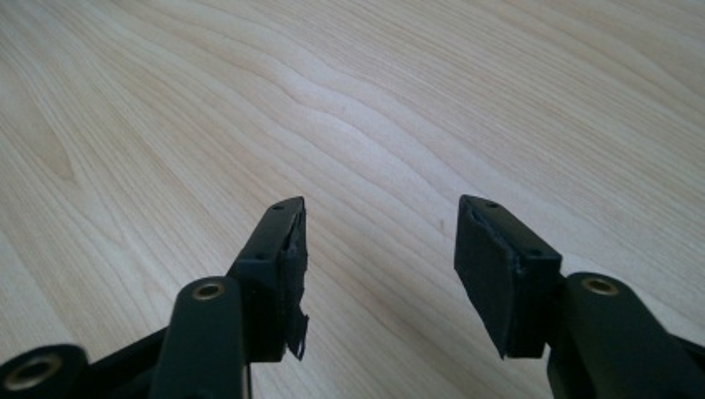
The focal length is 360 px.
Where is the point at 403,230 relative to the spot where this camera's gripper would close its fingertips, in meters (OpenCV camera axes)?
(0.013, 0.007, 0.043)

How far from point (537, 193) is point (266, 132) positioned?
129 mm

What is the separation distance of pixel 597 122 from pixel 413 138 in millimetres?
85

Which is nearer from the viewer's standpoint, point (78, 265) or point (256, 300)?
point (256, 300)

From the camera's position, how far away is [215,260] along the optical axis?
0.518 ft

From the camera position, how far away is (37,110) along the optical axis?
0.20 meters

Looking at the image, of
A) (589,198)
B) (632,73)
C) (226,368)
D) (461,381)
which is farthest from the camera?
(632,73)

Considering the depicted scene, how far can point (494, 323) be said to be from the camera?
3.10 inches

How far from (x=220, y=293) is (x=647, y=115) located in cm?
19.5

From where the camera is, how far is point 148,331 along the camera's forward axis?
0.15 metres

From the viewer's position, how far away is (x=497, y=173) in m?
0.16

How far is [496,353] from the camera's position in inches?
5.28

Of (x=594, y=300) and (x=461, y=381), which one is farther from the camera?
(x=461, y=381)

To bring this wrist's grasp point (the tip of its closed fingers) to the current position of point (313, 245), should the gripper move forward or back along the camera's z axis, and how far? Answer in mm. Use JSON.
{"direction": "forward", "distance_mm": 44}

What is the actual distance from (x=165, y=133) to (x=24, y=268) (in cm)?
8.8

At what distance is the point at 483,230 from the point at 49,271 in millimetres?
189

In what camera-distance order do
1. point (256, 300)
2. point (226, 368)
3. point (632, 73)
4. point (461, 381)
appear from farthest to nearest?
point (632, 73), point (461, 381), point (256, 300), point (226, 368)

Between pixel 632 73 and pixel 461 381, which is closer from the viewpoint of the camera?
pixel 461 381

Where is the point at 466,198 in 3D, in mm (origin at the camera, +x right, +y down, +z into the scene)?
(31, 0, 96)

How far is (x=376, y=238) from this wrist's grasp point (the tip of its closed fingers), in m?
0.04

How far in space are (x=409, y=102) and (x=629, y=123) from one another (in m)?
0.10

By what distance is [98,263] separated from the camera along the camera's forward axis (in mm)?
163

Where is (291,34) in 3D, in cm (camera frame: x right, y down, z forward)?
(-3.4, -9.4, 20.5)

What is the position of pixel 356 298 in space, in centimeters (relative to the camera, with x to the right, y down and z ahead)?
(0.2, 4.0, 14.6)

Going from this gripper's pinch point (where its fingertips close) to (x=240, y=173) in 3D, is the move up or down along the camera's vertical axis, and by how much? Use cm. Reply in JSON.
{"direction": "up", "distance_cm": 1.9}

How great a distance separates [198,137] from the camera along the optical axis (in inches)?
7.25

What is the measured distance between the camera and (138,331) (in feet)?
0.49
